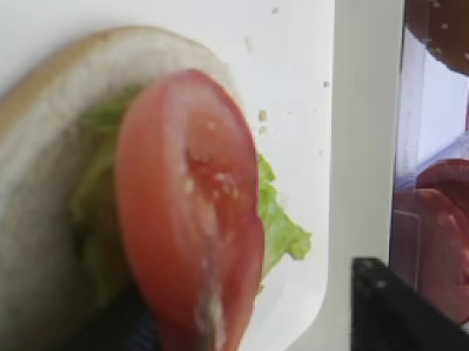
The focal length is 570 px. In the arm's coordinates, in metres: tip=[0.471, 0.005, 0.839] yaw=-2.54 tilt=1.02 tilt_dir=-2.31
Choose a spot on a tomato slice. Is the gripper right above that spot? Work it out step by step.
Tomato slice: at (193, 234)
Going straight down, the gripper lands at: (109, 261)
Offset right in the picture ≈ -0.020 m (as if seen from straight overhead; perspective puts the point's pixel right of the landing spot)
Offset up in the picture ≈ 0.020 m
Picture right, in the arm's axes = (cos(yaw), sin(yaw)) = (cos(-2.54), sin(-2.54)) = (-0.824, -0.566)
Picture up, in the arm's axes = (-sin(yaw), cos(yaw)) = (0.566, -0.824)
Move = offset right × picture right + offset up × picture up = -0.020 × (-0.824, -0.566) + 0.020 × (0.566, -0.824) = (0.028, -0.005) m
Goal = tip + move = (0.471, 0.005) + (0.028, -0.005) = (0.499, 0.000) m
Length of the move = √(0.028² + (-0.005)²) = 0.028 m
Lined up (within 0.02 m)? 0.028 ≥ 0.02, so no
